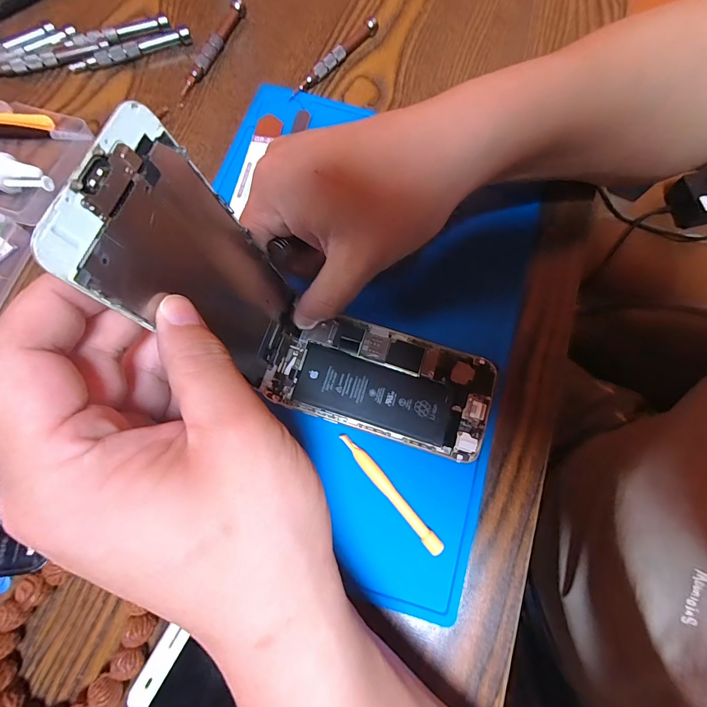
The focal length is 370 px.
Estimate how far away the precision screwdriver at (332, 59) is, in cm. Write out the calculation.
Edge pixels: (296, 93), (377, 20)
Physical span across the view ≈ 8.8 cm
Span in pixels = √((377 − 296)² + (93 − 20)²) = 109 px
Distance = focal length × physical span / span in pixels = 370 × 8.8 / 109 = 29.9 cm
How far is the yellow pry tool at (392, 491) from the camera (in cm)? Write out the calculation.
Edge pixels: (341, 434), (441, 553)
Physical span across the view ≈ 8.9 cm
Span in pixels = √((441 − 341)² + (553 − 434)²) = 155 px
Distance = focal length × physical span / span in pixels = 370 × 8.9 / 155 = 21.2 cm
